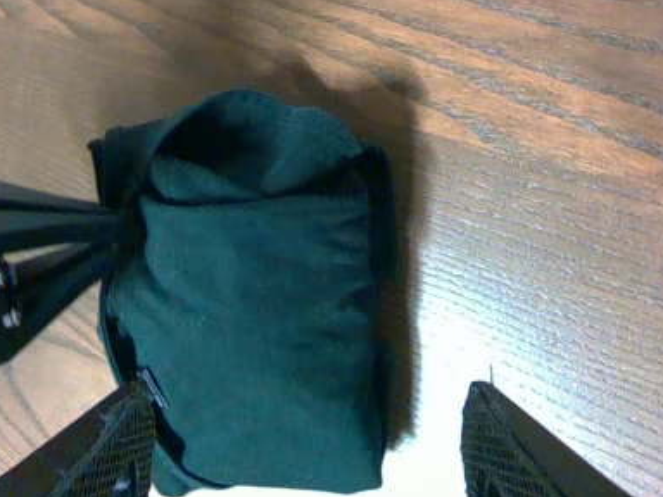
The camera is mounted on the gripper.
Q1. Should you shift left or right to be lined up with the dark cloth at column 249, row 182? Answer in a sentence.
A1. The side of the gripper that the dark cloth at column 249, row 182 is on is the left.

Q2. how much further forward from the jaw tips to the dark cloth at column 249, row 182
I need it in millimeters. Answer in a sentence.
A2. The forward offset of the dark cloth at column 249, row 182 from the gripper's fingertips along the tool axis is 139 mm.

